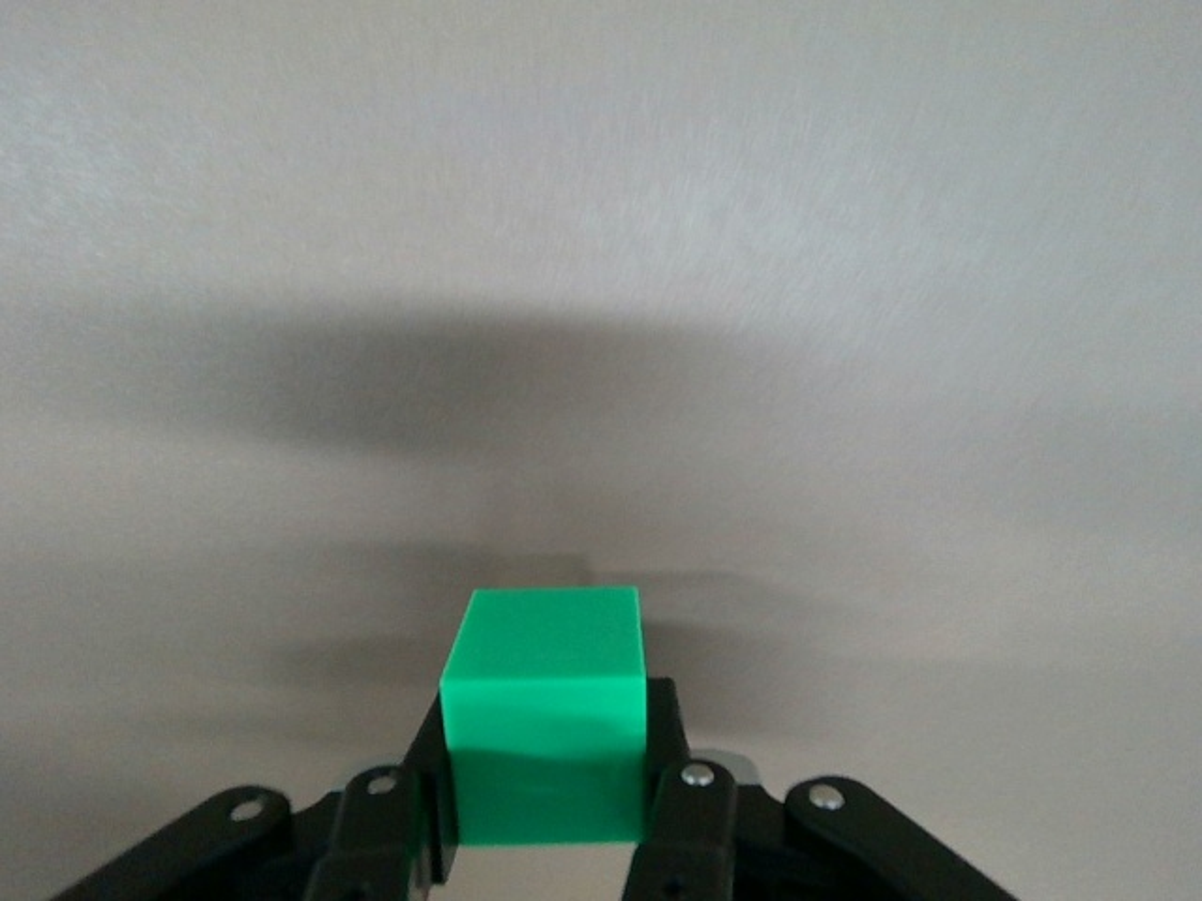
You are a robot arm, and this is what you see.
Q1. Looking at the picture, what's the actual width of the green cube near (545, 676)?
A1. Around 3 centimeters across.

